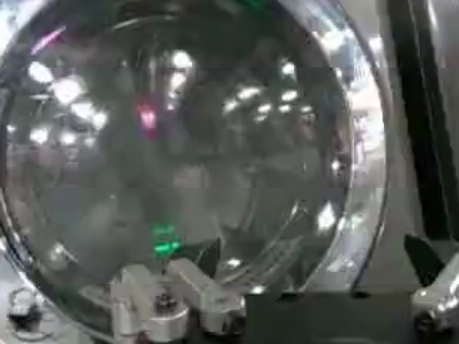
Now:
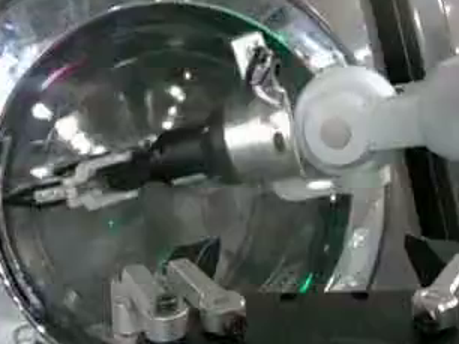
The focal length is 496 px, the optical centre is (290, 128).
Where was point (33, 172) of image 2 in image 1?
[30, 130]
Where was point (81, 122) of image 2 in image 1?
[81, 82]
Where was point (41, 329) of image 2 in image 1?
[30, 286]
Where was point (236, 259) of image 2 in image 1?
[235, 233]
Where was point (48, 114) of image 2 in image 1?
[47, 70]
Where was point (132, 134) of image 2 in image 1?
[134, 99]
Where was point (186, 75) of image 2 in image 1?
[190, 43]
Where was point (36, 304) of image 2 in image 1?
[27, 260]
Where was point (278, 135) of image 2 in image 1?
moved
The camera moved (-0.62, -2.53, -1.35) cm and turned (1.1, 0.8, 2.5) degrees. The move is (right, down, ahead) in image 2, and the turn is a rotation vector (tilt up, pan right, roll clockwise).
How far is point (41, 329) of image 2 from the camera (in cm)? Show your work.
Same point in image 1: (30, 286)
Lens distortion: small
With the camera's turn undone = (30, 286) rotated by (-1.1, -0.8, -2.5) degrees = (27, 309)
Parallax in y = 309 - 329 = -20 px
Pixels from centre = 309 - 128 = 181 px
Depth = (focal length × move down - pixels from centre × move ahead) / parallax = (496 × (-2.53) - 181 × (-1.35)) / (-20) = (-1254.88 - (-244.35)) / (-20) = -1010.53 / (-20) = 50.5 cm
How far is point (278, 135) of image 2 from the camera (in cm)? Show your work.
Same point in image 1: it moved, so can't triangulate
Estimated depth ≈ 41.1 cm
